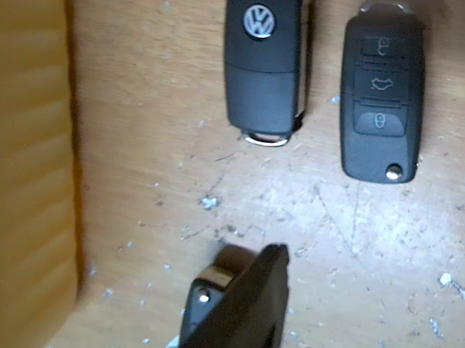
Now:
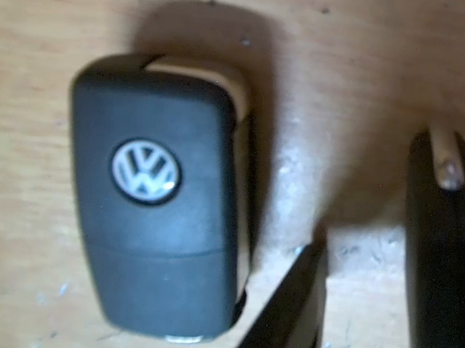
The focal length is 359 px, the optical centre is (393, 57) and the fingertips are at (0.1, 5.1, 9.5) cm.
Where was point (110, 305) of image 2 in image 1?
[233, 106]
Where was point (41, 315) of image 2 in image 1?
[187, 141]
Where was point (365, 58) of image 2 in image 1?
out of view
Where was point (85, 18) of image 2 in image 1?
out of view
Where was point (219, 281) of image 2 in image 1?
[289, 92]
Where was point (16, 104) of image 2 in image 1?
[193, 6]
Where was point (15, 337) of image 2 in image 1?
[171, 156]
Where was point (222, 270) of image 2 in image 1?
[291, 85]
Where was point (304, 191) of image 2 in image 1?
[337, 58]
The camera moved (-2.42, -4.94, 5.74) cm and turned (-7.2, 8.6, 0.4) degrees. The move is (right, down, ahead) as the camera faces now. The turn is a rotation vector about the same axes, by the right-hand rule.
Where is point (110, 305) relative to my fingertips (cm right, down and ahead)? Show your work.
Same point in image 1: (233, 106)
Lens distortion: small
With the camera's turn undone = (233, 106) rotated by (7.2, -8.6, -0.4) degrees = (165, 64)
Disparity in y = 64 − 305 = -241 px
Pixels from centre = 64 − 57 = 7 px
Depth = (focal length × move down − pixels from centre × move ahead) ÷ disparity = (359 × (-4.94) − 7 × 5.74) ÷ (-241) = (-1773.46 − 40.18) ÷ (-241) = -1813.64 ÷ (-241) = 7.5 cm
Right of the camera ≈ -5.9 cm
Down from the camera ≈ 4.9 cm
From the fingertips = (right, down, depth) − fingertips = (-5.9, 4.9, 7.5) − (0.1, 5.1, 9.5) = (-6.0, -0.2, -2.0) cm
Would the fingertips close on that exact spot? no
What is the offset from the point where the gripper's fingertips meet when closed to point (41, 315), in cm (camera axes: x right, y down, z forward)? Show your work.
Same point in image 1: (187, 141)
Lens distortion: small
With the camera's turn undone = (187, 141) rotated by (7.2, -8.6, -0.4) degrees = (115, 102)
Disparity in y = 102 − 315 = -213 px
Pixels from centre = 102 − 57 = 45 px
Depth = (focal length × move down − pixels from centre × move ahead) ÷ disparity = (359 × (-4.94) − 45 × 5.74) ÷ (-213) = (-1773.46 − 258.3) ÷ (-213) = -2031.76 ÷ (-213) = 9.5 cm
Right of the camera ≈ -9.4 cm
Down from the camera ≈ 6.4 cm
From the fingertips = (right, down, depth) − fingertips = (-9.4, 6.4, 9.5) − (0.1, 5.1, 9.5) = (-9.5, 1.3, 0.0) cm
Would the fingertips close on that exact spot? no
